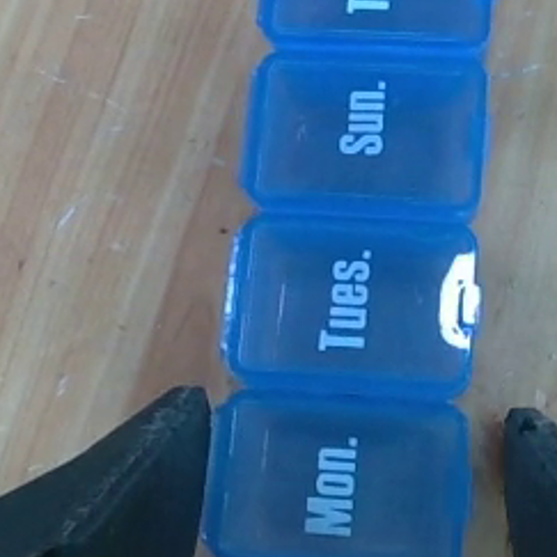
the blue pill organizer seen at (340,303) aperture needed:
3 centimetres
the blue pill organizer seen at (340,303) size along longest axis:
4 centimetres
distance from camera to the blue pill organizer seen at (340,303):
14 centimetres
